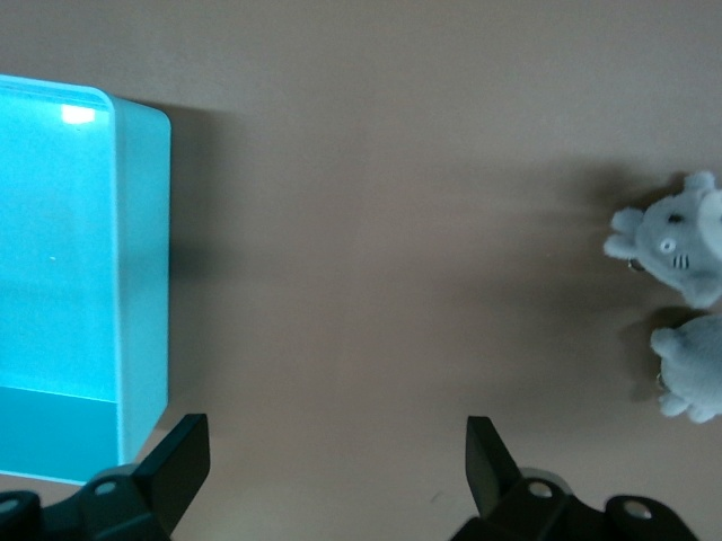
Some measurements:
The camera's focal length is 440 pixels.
(1) The blue container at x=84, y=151 is the target. How far do I shift sideways and vertically to align?
Solution: 23.9 cm to the left, 15.2 cm up
(2) Along the direction of approach, how far does the plush at x=690, y=348 lie ahead of the tips?
Solution: 21.1 cm
(3) Sideways distance, fingertips to the plush at x=690, y=348?
Solution: 29.3 cm to the right
(4) Is the blue container beyond where the jaws end up after a 42 cm advance along their pointing direction? True or false?
Solution: false
